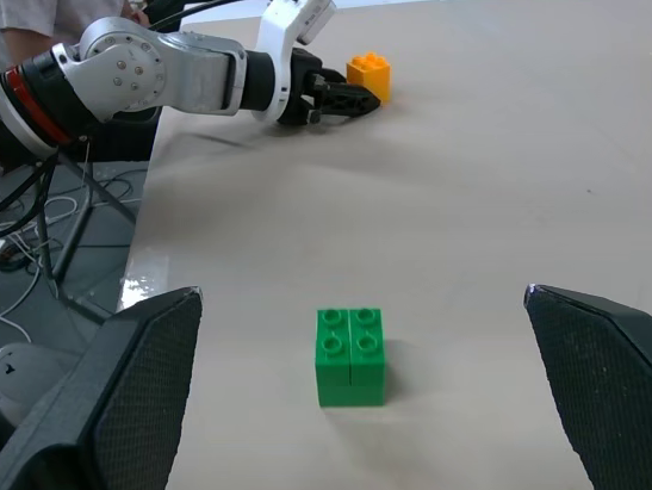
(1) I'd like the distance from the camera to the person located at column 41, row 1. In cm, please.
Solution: 89.8 centimeters
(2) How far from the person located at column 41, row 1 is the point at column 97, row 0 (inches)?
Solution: 6.6 inches
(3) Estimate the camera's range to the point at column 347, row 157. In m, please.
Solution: 0.386 meters
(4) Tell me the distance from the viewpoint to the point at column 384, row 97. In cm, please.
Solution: 46.0 centimeters
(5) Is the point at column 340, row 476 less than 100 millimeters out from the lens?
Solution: no
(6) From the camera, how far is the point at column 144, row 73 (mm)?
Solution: 329 millimeters
